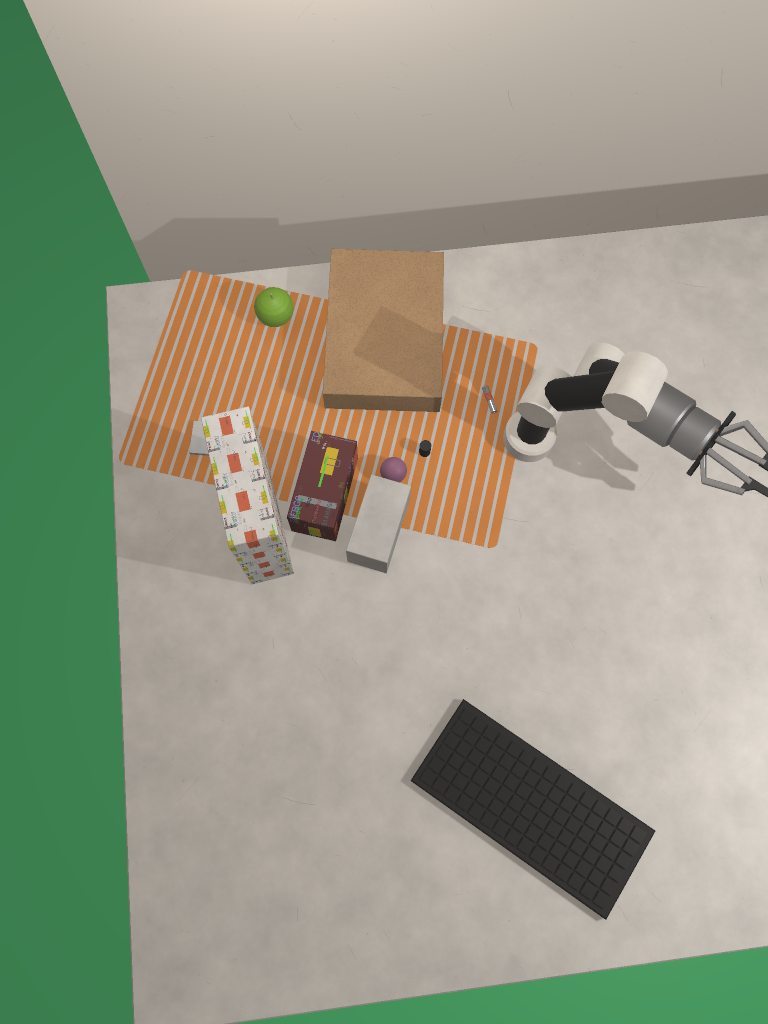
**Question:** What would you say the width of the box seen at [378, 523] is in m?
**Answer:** 0.06 m.

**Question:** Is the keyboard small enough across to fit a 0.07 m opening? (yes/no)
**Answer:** No.

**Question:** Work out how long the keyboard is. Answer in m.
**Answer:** 0.30 m.

